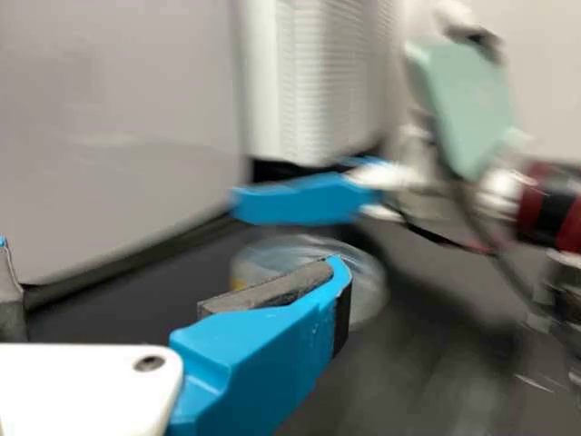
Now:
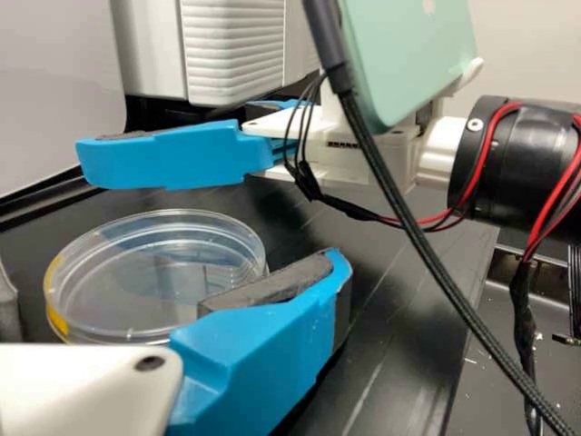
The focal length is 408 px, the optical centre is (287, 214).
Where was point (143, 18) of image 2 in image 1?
[255, 101]
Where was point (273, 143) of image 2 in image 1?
[367, 189]
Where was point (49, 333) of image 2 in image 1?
hidden
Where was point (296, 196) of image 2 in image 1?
[376, 231]
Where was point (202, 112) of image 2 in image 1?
[294, 168]
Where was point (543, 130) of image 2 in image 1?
[563, 178]
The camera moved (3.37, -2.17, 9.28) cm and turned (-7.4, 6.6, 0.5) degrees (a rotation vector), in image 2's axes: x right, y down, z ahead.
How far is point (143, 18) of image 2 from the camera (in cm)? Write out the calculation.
Match in image 1: (255, 101)
Lens distortion: small
Corrected for the turn = (255, 101) rotated by (7.4, -6.6, -0.5) degrees = (203, 40)
Shift in x = 203 - 143 = 60 px
Pixels from centre = 203 - 287 = -84 px
Depth = (focal length * move right - pixels from centre * move ahead) / shift = (408 * 3.37 - (-84) * 9.28) / 60 = (1374.96 - (-779.52)) / 60 = 2154.48 / 60 = 35.9 cm
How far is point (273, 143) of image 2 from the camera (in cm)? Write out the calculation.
Match in image 1: (367, 189)
Lens distortion: small
Corrected for the turn = (367, 189) rotated by (7.4, -6.6, -0.5) degrees = (319, 136)
Shift in x = 319 - 273 = 46 px
Pixels from centre = 319 - 287 = 32 px
Depth = (focal length * move right - pixels from centre * move ahead) / shift = (408 * 3.37 - 32 * 9.28) / 46 = (1374.96 - 296.96) / 46 = 1078 / 46 = 23.4 cm
